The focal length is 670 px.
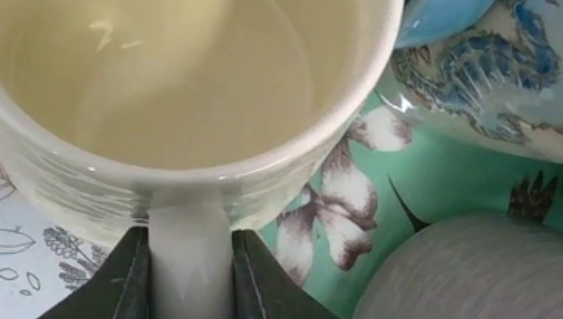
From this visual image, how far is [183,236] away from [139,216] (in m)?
0.02

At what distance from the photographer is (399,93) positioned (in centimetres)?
21.0

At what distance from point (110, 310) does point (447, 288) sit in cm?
13.4

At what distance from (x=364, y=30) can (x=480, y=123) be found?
0.04 meters

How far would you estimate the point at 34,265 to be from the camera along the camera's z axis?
21.4 centimetres

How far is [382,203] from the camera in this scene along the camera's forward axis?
9.53 inches

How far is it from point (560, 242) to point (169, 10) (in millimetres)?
130

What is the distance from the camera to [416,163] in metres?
0.24

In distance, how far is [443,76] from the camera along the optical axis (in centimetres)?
17.0

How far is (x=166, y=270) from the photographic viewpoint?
117mm

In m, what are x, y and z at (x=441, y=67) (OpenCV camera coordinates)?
(0.039, -0.023, 0.168)

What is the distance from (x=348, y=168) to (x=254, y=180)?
4.53 inches

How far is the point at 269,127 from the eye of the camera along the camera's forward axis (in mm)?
177

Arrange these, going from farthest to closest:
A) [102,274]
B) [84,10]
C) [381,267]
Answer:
[381,267] > [84,10] > [102,274]

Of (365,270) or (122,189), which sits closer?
(122,189)

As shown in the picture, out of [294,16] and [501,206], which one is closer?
[294,16]

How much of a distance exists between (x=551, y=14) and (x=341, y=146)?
0.12m

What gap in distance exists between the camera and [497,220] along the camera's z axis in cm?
23.4

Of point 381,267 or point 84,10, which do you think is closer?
point 84,10

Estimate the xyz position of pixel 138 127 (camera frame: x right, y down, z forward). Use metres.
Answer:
(-0.039, -0.008, 0.176)

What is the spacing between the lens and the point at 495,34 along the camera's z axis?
143 millimetres

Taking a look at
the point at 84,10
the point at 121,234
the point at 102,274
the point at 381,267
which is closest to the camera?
the point at 102,274

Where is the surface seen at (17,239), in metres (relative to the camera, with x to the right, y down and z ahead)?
(-0.087, 0.026, 0.211)
